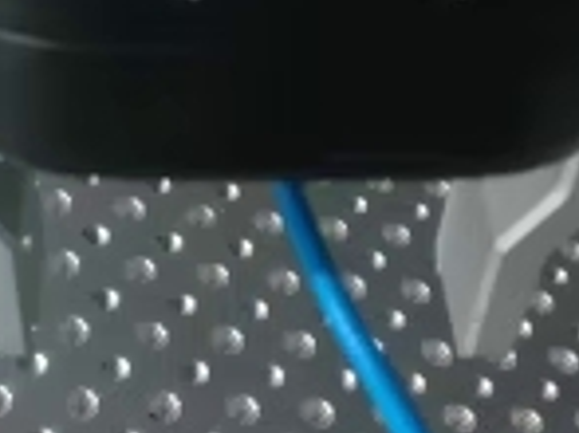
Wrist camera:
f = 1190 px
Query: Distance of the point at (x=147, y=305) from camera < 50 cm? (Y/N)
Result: Y
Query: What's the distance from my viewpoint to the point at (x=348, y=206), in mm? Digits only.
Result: 342
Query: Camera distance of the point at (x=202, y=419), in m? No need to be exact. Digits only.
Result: 0.28
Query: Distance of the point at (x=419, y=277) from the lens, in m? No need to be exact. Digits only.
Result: 0.34
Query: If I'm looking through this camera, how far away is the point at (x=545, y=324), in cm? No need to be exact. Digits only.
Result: 34
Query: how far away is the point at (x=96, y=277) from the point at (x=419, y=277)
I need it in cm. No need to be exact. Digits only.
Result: 9
